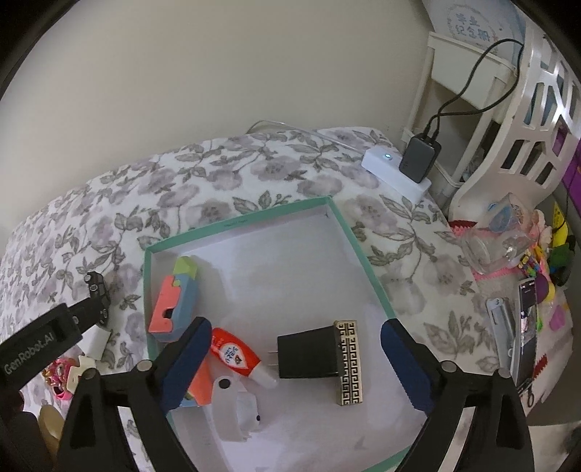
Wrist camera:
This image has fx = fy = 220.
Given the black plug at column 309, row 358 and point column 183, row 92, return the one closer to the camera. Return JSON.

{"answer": "black plug at column 309, row 358"}

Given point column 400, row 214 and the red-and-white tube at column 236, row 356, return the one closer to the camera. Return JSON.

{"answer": "red-and-white tube at column 236, row 356"}

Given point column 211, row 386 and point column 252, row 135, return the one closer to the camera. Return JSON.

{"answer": "point column 211, row 386"}

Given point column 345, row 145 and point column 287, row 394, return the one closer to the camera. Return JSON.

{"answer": "point column 287, row 394"}

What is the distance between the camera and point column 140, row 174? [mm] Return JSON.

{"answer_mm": 332}

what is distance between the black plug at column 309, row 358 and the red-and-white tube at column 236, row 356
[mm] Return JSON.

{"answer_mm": 62}

